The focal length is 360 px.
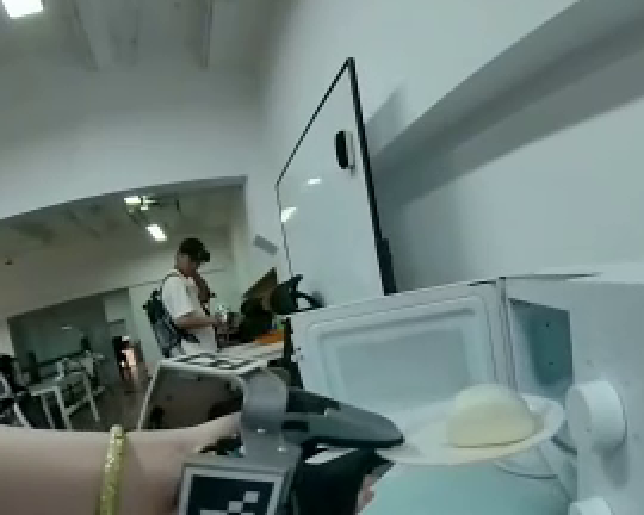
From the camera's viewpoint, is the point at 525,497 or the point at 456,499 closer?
the point at 525,497

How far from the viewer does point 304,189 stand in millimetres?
1661

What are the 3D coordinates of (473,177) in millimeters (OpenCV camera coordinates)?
(439, -256, 1037)

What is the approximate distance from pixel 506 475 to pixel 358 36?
1509mm

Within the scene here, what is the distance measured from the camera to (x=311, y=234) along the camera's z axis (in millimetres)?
1632

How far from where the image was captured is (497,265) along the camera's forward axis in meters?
0.97

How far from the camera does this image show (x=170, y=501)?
183 mm

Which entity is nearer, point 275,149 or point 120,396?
point 275,149

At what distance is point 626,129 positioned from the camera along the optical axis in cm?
57.6

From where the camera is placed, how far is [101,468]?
172 millimetres

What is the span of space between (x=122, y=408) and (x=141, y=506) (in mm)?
4584

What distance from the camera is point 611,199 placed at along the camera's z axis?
620mm

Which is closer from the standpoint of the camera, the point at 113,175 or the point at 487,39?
the point at 487,39

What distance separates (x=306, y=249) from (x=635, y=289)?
1.64 m

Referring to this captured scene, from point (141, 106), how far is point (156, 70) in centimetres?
35.2

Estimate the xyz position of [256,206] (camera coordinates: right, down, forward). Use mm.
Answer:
(-529, -416, 3051)

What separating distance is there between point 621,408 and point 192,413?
0.944 feet

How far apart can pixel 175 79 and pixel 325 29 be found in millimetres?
1904

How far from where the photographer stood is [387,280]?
102.1 centimetres

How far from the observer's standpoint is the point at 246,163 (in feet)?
10.14

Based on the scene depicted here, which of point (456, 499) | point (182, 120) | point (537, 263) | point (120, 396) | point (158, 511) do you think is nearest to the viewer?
point (158, 511)

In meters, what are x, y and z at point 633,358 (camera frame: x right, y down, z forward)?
(0.135, 0.038, 0.116)

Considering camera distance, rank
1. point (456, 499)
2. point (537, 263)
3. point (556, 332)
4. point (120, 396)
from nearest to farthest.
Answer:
1. point (456, 499)
2. point (556, 332)
3. point (537, 263)
4. point (120, 396)
